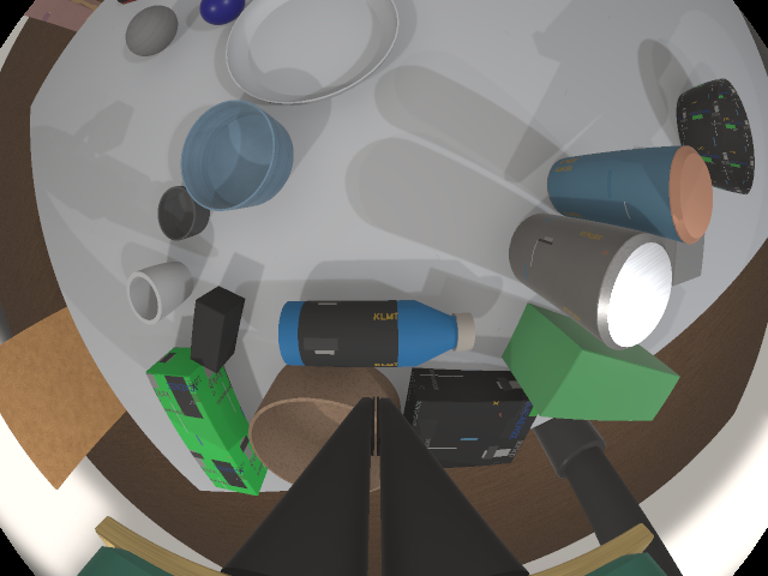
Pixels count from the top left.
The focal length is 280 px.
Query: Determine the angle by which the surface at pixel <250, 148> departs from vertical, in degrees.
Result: 90
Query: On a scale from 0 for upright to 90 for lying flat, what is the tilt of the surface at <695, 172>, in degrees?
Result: 90
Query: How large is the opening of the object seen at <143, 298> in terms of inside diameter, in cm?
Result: 3.9
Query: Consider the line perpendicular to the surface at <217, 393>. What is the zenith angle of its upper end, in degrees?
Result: 90
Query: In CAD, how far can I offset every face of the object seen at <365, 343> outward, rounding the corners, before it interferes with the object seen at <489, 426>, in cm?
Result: 2.3
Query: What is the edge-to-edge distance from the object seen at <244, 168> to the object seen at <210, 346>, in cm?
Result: 7.5
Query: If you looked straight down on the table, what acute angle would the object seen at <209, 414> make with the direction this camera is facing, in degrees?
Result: 6
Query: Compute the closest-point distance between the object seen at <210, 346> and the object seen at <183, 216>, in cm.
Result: 5.1
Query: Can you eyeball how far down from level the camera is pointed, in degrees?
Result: 72
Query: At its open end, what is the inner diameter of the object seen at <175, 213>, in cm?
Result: 4.3
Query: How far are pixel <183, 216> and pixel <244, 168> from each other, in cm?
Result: 7.8
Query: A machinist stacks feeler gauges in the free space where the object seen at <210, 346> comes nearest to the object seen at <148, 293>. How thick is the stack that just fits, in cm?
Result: 2.5
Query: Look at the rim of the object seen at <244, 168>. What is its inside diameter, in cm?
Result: 7.7
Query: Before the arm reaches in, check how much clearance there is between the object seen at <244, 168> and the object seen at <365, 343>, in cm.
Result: 7.9
